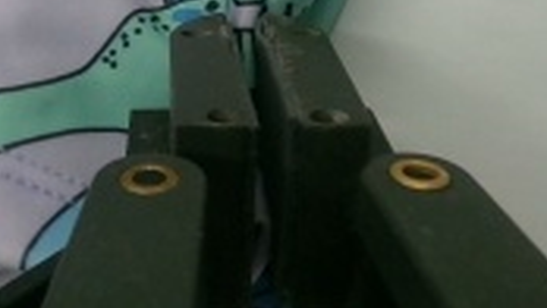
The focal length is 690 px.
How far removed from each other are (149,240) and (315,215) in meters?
0.025

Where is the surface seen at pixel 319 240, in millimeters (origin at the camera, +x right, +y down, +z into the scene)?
(5, 10, 85)

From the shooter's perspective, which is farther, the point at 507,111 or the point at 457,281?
the point at 507,111

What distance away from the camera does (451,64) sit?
0.133m

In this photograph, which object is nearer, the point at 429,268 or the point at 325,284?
the point at 429,268

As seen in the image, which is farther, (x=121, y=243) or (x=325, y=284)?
(x=325, y=284)

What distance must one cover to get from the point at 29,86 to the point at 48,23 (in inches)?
0.50

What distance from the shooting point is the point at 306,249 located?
8.5 cm

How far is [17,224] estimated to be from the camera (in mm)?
108

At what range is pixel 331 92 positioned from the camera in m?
0.086

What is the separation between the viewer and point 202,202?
0.071 meters

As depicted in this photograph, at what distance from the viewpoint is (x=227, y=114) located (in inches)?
3.25

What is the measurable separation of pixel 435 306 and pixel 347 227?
0.079 ft

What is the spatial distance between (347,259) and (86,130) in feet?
0.165

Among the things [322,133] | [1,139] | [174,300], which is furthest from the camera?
[1,139]

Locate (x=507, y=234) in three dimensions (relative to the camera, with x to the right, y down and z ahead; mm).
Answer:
(22, 7, 68)

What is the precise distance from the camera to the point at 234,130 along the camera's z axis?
80 millimetres

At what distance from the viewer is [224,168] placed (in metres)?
0.082

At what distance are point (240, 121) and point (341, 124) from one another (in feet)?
0.038

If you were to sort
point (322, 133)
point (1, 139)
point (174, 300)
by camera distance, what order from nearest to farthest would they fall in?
point (174, 300) → point (322, 133) → point (1, 139)

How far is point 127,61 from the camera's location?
0.379 ft

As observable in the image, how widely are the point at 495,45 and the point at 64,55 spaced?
0.080m

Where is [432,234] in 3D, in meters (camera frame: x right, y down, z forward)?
(0.015, 0.007, 0.067)
